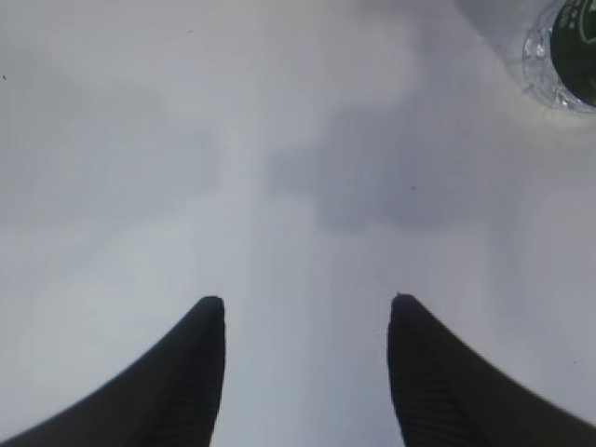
distance from camera to pixel (238, 266)? Answer: 0.235 meters.
what depth is pixel (100, 103) at Answer: 0.225 meters.
I'm checking: pixel (523, 371) further than 0.2 meters from the camera? (yes/no) Answer: Yes.
Find the depth of pixel (416, 217). Answer: 0.244 meters.
How far is pixel (223, 33) from where the picture was taken? Answer: 0.230 meters.
Can you tell how far pixel (133, 103) is from the camera? Answer: 0.226 meters.
What's the depth of pixel (157, 90) in this frame? Answer: 0.227 meters.
Checking: how far is pixel (523, 371) from pixel (157, 90)? Answer: 0.244 meters.
